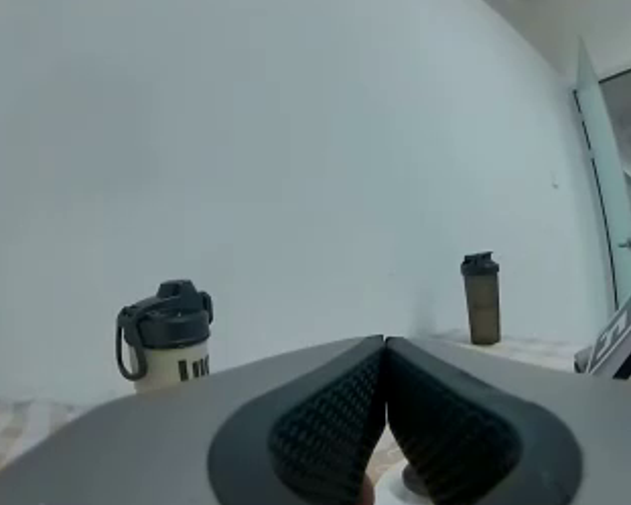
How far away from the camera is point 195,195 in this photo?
22.03 inches

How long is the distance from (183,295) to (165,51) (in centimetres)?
49.2

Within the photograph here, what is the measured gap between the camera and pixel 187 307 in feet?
1.082

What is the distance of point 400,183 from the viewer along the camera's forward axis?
0.783 m

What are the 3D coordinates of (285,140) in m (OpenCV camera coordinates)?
(-0.072, -0.235, 0.636)

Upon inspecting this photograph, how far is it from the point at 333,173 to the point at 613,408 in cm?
68.2

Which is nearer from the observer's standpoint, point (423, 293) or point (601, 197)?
point (423, 293)

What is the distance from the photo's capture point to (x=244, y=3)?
1.900ft

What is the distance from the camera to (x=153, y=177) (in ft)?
1.727

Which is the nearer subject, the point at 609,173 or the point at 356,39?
the point at 356,39

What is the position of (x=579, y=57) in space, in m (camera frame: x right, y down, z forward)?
(1.731, -1.256, 1.269)

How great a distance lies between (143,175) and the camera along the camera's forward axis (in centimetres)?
51.8

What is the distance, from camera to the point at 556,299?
1.227 metres

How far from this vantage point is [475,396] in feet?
0.208

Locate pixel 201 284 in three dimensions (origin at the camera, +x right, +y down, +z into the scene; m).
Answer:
(-0.202, 0.061, 0.565)

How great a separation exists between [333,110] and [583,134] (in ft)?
7.744

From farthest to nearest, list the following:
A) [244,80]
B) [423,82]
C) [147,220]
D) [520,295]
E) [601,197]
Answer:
[601,197]
[520,295]
[423,82]
[244,80]
[147,220]

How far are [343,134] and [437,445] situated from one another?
0.713 m

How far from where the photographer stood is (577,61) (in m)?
1.516

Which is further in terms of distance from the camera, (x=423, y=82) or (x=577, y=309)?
(x=577, y=309)

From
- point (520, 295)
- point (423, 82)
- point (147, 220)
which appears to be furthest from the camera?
point (520, 295)

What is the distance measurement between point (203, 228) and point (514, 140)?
129.5 centimetres

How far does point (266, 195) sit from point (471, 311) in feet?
1.740
